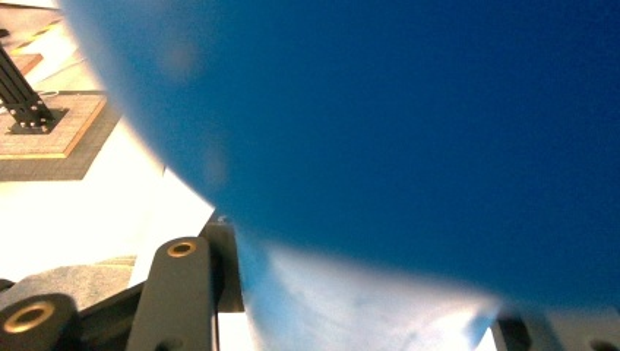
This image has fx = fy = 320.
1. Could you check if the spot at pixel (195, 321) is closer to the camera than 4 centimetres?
no
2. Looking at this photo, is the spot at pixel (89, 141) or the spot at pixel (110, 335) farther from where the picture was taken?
the spot at pixel (89, 141)
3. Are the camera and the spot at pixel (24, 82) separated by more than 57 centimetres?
yes
